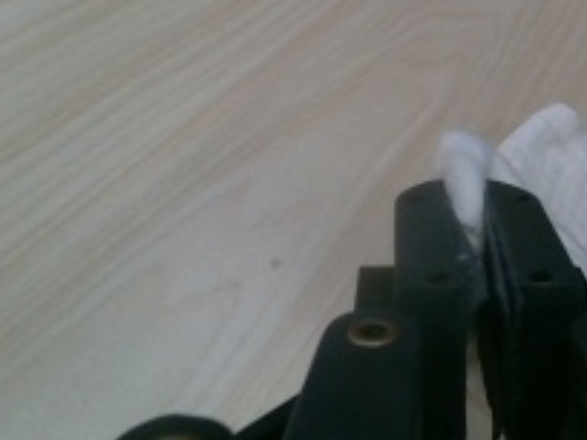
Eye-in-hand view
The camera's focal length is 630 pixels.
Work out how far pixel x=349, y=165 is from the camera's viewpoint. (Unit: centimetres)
Around 23.3 cm
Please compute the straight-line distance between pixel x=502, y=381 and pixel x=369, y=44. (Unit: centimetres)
Around 20.9 cm
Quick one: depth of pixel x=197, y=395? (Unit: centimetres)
Around 18.8 cm
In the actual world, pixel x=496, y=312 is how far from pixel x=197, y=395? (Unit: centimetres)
Around 12.6 cm
